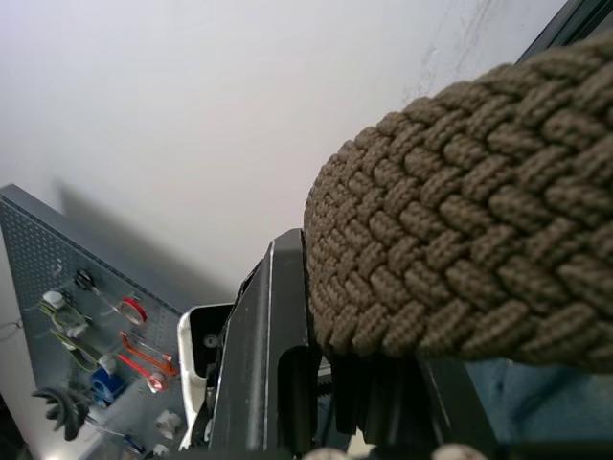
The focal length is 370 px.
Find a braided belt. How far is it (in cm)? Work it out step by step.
Pixel: (460, 260)
Endpoints: (458, 82), (458, 355)
Apparent size = 355 - 82 = 273 px
Real size ≈ 4.2 cm
Distance = focal length × real size / apparent size = 370 × 4.2 / 273 = 5.7 cm
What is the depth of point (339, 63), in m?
0.640
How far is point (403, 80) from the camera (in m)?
0.627
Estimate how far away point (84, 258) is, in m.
1.006
